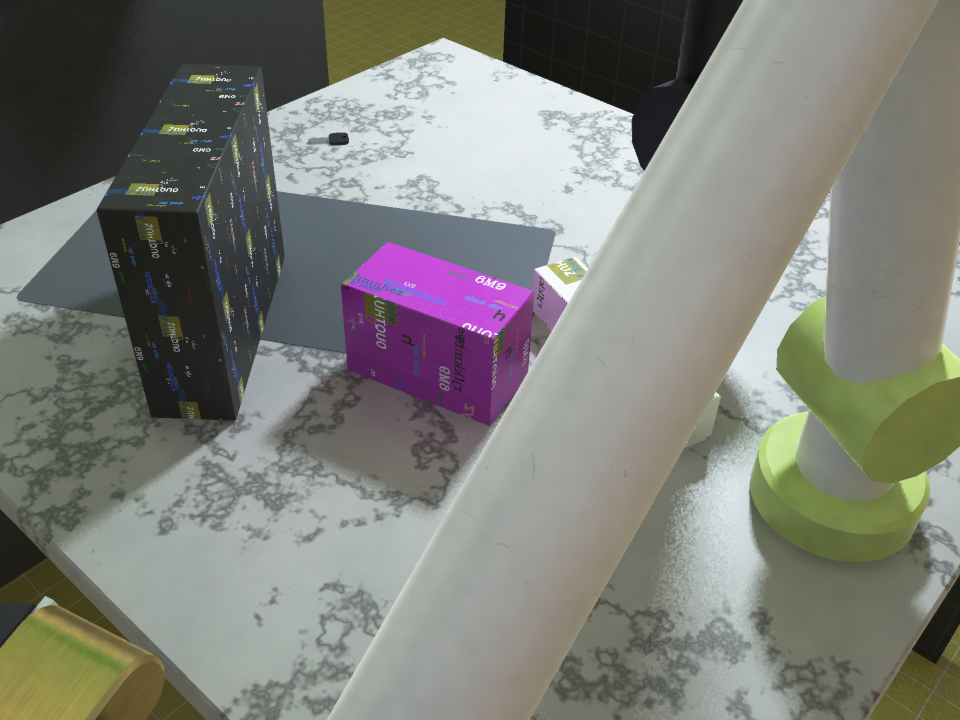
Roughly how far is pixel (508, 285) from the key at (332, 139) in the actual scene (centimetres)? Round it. 38
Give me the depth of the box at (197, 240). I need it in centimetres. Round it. 59
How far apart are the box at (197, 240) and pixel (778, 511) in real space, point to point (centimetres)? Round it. 39
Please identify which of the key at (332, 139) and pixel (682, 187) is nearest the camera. pixel (682, 187)
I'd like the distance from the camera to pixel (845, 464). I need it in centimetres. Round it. 59
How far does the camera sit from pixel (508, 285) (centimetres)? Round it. 68
